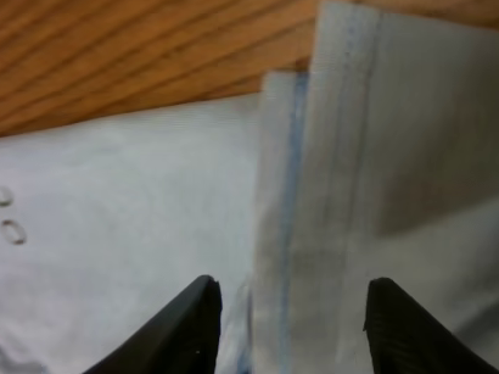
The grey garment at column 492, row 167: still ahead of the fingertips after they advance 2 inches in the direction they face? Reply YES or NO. NO.
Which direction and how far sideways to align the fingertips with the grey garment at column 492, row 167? Something like 2.3 inches right.
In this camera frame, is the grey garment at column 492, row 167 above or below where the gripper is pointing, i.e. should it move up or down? Up, in the camera frame.
